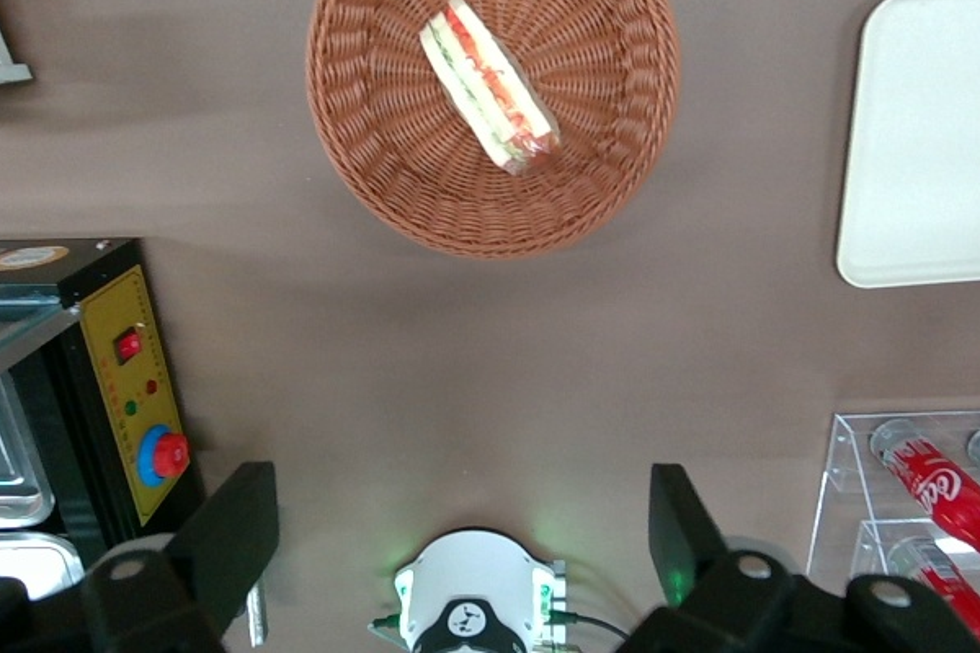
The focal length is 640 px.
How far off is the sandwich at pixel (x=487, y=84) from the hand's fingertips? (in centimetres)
around 35.1 centimetres
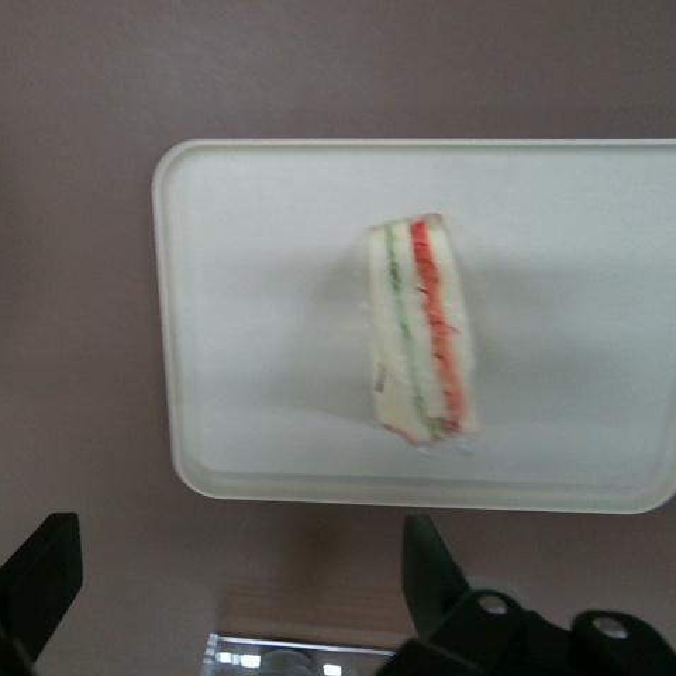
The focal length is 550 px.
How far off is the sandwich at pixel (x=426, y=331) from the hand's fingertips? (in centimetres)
around 21.0 centimetres
